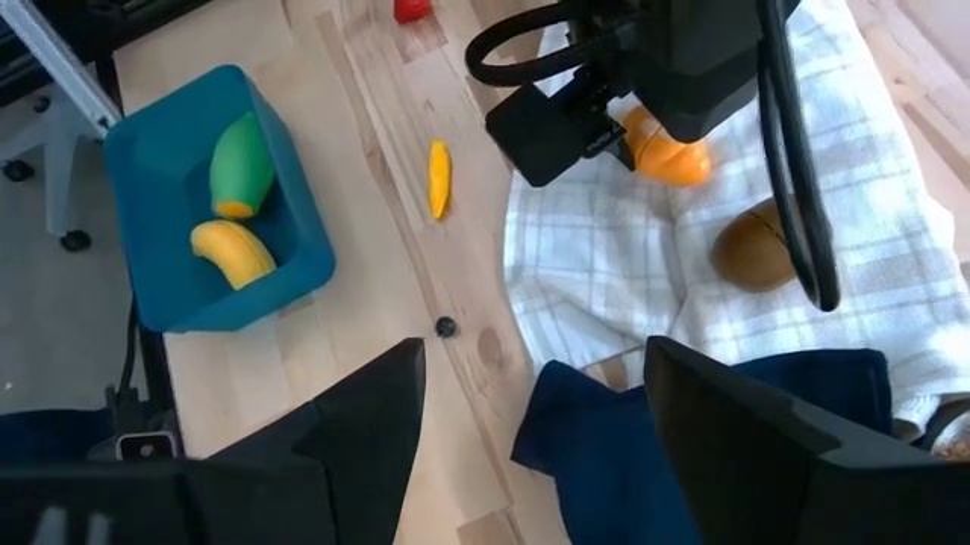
> Which way must the banana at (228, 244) move to reach the white cloth at (614, 282), left or right?
Right.
> Is the gripper located left or right of the navy cloth at (587, 441) in the camera view?
Left.
> relative to the navy cloth at (587, 441), is the white cloth at (614, 282) down or up in the photo
Up.
> To get to the navy cloth at (587, 441), what vertical direction in the photo does the banana need to move in?
Down.
> If the camera-carrying gripper advances 30cm, do the fingertips stop short of the point even with the navy cloth at (587, 441)?
No.
